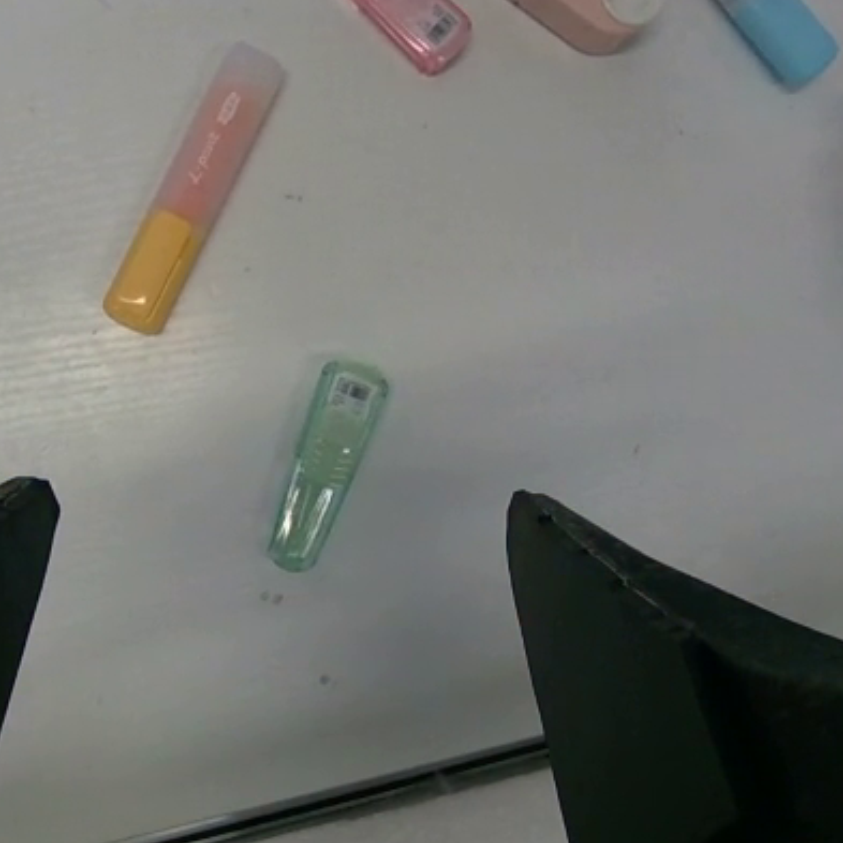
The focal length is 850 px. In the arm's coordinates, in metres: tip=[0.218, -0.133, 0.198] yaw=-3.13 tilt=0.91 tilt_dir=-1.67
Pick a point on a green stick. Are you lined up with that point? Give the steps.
Green stick: pixel (329, 464)
Spot straight below the gripper: (233, 461)
Gap right in the picture ≈ 0.037 m
Gap up in the picture ≈ 0.000 m
Picture right, in the arm's axes = (cos(yaw), sin(yaw)) = (cos(-3.13), sin(-3.13)) = (-1.000, -0.012)
Picture up, in the arm's axes = (-sin(yaw), cos(yaw)) = (0.012, -1.000)
Move = gap right × picture right + gap up × picture up = 0.037 × (-1.000, -0.012) + 0.000 × (0.012, -1.000) = (-0.037, 0.000) m
Target = tip + move = (0.218, -0.133) + (-0.037, 0.000) = (0.181, -0.133) m
Distance to move = √((-0.037)² + 0.000²) = 0.037 m
Lined up (within 0.02 m)? 0.037 ≥ 0.02, so no
